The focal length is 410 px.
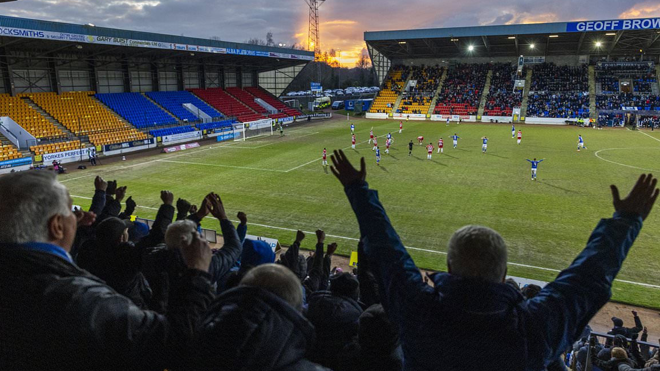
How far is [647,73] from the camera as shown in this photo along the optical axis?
56.4 m

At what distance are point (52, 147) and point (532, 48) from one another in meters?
62.5

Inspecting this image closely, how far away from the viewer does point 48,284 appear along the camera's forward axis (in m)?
1.91

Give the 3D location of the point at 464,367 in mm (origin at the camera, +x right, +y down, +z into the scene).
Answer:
(671, 909, 2054)

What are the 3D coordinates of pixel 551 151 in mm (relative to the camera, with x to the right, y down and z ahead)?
(17012, -2626, 31631)

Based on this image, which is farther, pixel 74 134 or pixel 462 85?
pixel 462 85

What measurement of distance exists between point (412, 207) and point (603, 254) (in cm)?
1649

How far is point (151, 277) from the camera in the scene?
13.4 feet

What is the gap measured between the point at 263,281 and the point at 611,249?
6.22 ft

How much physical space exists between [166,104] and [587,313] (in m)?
49.4

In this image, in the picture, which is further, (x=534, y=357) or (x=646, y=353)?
(x=646, y=353)

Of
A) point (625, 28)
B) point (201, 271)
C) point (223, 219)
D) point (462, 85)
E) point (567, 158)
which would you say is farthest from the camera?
point (462, 85)

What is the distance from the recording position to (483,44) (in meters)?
61.6

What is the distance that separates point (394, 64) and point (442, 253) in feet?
213

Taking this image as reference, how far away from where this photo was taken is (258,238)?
12.8 meters

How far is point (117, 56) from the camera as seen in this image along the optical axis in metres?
42.6

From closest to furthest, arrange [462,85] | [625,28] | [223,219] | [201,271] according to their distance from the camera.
1. [201,271]
2. [223,219]
3. [625,28]
4. [462,85]

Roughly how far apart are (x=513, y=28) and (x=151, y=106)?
4634cm

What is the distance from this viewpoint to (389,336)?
2.92 m

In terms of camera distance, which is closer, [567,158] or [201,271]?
[201,271]

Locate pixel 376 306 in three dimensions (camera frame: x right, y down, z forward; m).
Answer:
(0.36, 0.94, 3.22)

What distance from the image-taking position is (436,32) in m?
58.8

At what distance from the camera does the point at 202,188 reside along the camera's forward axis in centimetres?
2211
